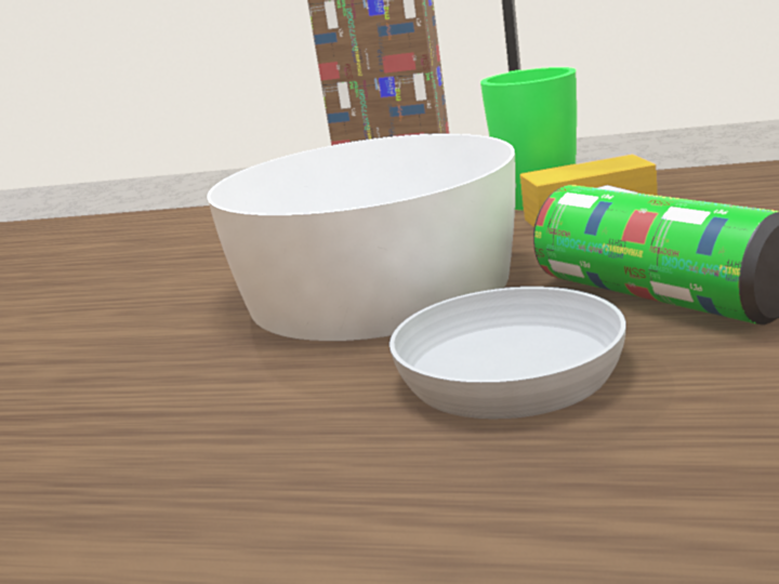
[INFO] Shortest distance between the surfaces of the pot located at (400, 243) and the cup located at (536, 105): 7 centimeters
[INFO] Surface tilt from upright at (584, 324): 26°
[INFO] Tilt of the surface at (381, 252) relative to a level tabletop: 83°
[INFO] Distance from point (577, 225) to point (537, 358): 9 centimeters
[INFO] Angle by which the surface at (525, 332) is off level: 0°
